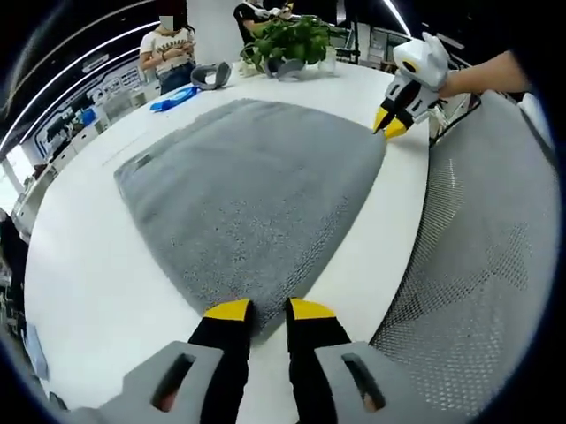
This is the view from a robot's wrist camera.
Prompt: From the grey towel at x=248, y=176, how far is the point at x=285, y=143?
Response: 3.1 inches

Prompt: How far back from the lens is the grey towel at x=248, y=176?
Response: About 7.9 inches.

Prompt: How much is the distance from the blue packet at x=172, y=99 to the point at x=202, y=79?
Response: My estimate is 7.4 inches.

Prompt: Depth to the blue packet at x=172, y=99, please.
Response: Roughly 18.6 inches from the viewpoint.

